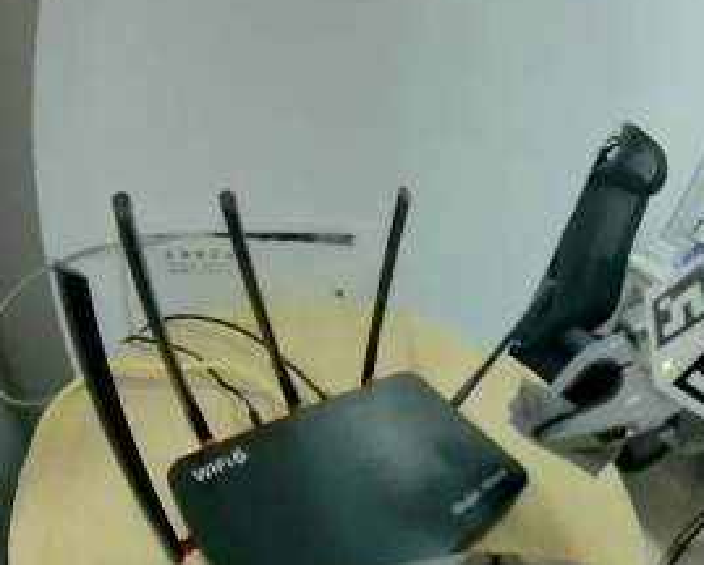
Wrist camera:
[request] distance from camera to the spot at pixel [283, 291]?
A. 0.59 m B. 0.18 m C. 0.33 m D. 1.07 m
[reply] A. 0.59 m
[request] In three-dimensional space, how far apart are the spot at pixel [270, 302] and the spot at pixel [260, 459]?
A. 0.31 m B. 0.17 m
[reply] A. 0.31 m
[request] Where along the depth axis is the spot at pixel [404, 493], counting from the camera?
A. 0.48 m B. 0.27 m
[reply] B. 0.27 m
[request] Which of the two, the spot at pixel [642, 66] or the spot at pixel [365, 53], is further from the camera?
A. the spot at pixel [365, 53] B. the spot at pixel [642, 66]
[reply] B. the spot at pixel [642, 66]
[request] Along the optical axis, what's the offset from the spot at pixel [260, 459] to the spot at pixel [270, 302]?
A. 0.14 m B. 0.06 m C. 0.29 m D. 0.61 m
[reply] C. 0.29 m
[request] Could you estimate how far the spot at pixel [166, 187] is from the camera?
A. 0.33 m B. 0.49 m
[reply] B. 0.49 m
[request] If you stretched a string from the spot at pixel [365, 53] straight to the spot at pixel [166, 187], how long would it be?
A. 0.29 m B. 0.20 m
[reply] A. 0.29 m
